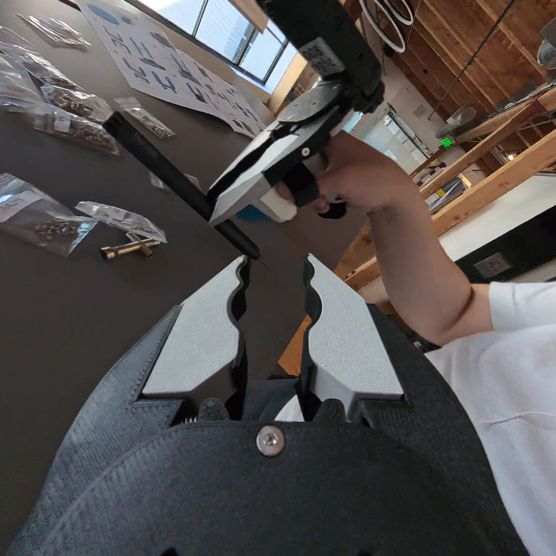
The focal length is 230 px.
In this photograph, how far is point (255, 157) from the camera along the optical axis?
219 millimetres

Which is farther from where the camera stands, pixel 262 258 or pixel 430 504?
pixel 262 258

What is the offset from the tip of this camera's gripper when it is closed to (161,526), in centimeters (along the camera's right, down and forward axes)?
(-1.9, 5.7, -11.3)

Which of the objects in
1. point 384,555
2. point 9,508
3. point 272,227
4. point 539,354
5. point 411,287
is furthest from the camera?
point 272,227

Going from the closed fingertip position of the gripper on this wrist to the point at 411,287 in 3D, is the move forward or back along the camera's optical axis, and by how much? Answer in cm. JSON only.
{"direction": "forward", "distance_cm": 13.4}

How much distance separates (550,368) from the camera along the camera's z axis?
0.634 feet

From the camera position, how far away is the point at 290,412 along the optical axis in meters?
0.22

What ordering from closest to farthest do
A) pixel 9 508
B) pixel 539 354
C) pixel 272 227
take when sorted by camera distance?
pixel 9 508 < pixel 539 354 < pixel 272 227

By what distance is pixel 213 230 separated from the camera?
0.27 metres

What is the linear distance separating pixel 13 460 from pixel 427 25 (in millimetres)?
7236

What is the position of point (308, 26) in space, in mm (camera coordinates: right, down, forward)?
(21, -175, 162)

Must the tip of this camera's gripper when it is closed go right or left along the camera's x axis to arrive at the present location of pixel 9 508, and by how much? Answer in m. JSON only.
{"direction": "left", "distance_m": 0.107}

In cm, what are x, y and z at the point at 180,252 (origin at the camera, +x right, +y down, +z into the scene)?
(-9.3, -2.4, 22.3)

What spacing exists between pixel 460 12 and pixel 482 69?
3.838 ft

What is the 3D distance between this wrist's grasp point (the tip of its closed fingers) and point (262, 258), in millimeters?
151

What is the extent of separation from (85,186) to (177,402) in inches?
8.72

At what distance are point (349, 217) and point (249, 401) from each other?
626 mm

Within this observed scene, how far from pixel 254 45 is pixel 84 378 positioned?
651.3 centimetres

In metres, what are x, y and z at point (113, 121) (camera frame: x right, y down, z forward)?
(-0.109, -0.104, 0.154)

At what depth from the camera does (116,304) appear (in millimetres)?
161

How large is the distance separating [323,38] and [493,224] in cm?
592.5

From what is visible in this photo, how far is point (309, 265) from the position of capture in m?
0.12

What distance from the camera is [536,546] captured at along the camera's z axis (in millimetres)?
140

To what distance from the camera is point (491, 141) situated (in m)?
3.52

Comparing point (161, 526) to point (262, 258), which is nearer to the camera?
point (161, 526)

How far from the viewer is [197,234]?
252 millimetres

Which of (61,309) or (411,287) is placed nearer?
(61,309)
